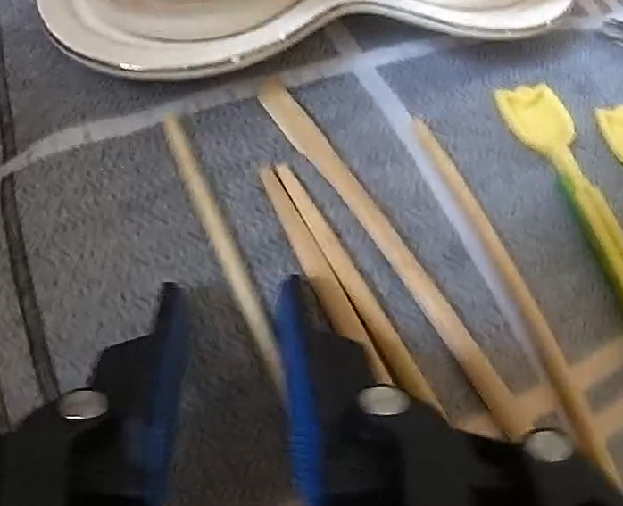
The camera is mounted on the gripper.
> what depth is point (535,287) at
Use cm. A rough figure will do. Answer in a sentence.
I'd say 14 cm.
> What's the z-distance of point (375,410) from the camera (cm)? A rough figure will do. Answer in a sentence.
The camera is 8 cm from point (375,410).
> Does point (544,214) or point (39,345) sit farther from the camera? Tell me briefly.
Point (544,214), I'd say.
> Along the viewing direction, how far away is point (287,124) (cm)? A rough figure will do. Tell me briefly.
16 cm.
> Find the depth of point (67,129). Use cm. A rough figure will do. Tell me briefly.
Approximately 15 cm.
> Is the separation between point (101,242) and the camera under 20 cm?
yes
